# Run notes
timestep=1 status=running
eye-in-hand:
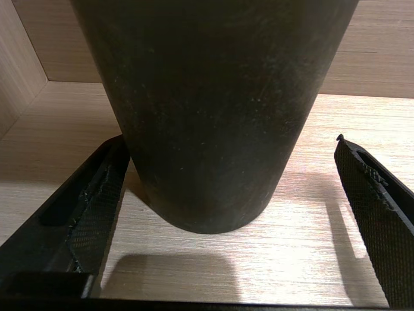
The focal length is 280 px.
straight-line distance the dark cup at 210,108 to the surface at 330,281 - 3.0 inches
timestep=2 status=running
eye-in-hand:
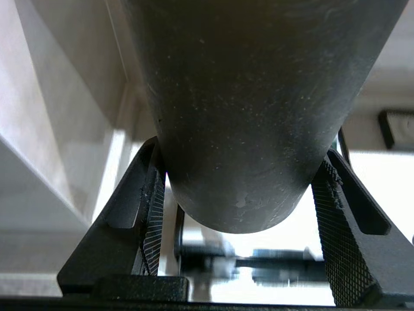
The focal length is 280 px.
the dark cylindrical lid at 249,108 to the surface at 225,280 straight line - 11.3 inches
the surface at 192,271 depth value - 11.7 inches
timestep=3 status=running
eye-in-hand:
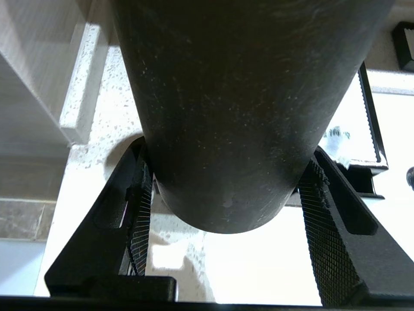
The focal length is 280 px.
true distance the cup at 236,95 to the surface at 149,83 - 1.0 inches
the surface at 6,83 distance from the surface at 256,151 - 8.2 inches
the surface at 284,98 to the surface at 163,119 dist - 1.5 inches
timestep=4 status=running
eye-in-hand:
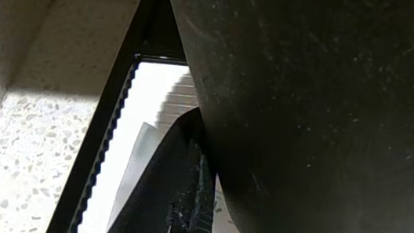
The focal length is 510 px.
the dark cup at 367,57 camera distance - 2.6 inches
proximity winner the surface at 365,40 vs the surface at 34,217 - the surface at 365,40
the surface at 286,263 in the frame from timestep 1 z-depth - 4.0 inches
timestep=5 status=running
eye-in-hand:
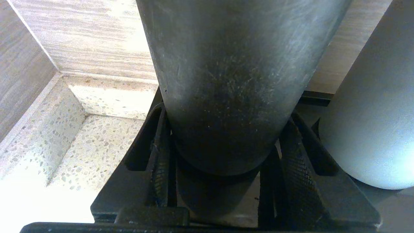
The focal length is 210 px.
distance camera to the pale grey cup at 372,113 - 3.6 inches
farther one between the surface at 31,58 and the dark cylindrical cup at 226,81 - the surface at 31,58
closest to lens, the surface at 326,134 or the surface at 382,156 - the surface at 382,156
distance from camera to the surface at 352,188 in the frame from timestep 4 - 3.5 inches
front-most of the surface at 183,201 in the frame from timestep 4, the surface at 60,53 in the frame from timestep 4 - the surface at 183,201 in the frame from timestep 4
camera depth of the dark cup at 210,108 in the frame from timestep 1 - 2.9 inches
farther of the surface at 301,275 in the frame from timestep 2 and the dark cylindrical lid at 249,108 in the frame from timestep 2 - the surface at 301,275 in the frame from timestep 2
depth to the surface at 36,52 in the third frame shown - 8.7 inches
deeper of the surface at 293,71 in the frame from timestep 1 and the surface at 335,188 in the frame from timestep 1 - the surface at 335,188 in the frame from timestep 1
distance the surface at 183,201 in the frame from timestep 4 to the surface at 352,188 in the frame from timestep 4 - 1.4 inches
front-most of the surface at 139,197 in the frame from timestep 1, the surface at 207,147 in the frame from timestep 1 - the surface at 207,147 in the frame from timestep 1
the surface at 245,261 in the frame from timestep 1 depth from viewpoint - 4.0 inches
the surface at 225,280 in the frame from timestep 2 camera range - 12.0 inches
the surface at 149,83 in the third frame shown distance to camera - 3.2 inches
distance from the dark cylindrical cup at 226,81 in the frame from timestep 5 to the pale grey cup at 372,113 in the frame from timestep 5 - 3.1 inches
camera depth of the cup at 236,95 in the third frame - 2.8 inches
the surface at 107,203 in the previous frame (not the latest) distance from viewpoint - 7.4 inches
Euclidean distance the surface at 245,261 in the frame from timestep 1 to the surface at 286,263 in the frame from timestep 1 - 0.6 inches
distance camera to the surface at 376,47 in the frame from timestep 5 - 3.3 inches
